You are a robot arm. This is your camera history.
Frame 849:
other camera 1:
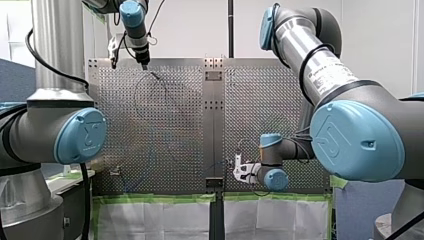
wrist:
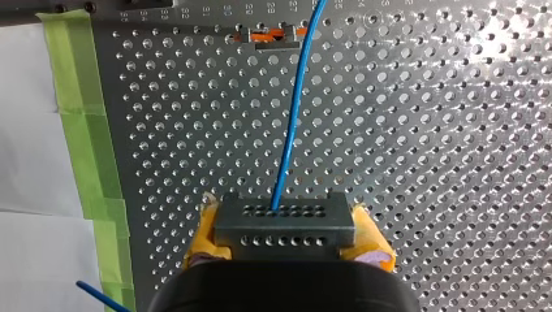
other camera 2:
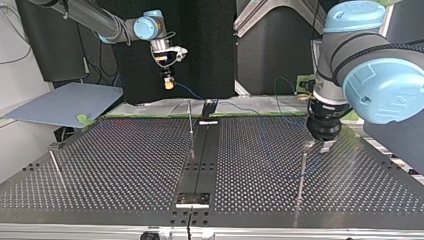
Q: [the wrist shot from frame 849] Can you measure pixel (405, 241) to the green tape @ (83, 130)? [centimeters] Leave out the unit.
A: 35.5
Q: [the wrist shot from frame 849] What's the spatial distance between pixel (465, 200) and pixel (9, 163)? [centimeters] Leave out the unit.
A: 48.4
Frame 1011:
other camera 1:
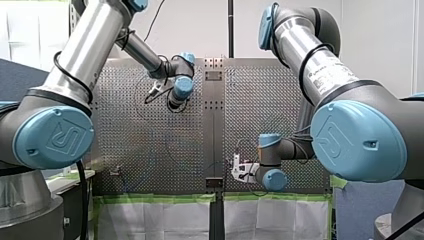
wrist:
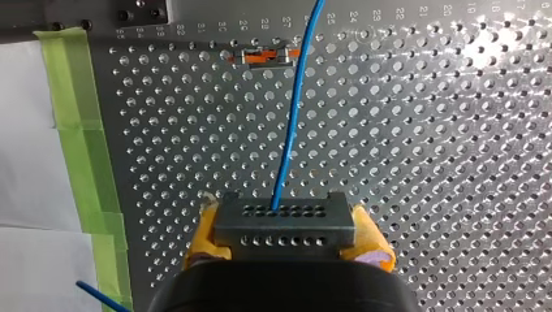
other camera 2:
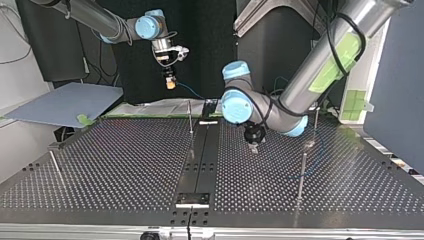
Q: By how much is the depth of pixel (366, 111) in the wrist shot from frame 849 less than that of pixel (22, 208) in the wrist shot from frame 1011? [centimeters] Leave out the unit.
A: 7.5
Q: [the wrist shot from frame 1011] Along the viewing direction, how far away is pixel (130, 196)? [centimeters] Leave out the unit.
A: 42.6
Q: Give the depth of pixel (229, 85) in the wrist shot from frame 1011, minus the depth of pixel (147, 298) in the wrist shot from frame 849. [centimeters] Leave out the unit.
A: -8.7
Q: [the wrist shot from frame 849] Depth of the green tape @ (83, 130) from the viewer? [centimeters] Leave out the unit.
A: 41.0
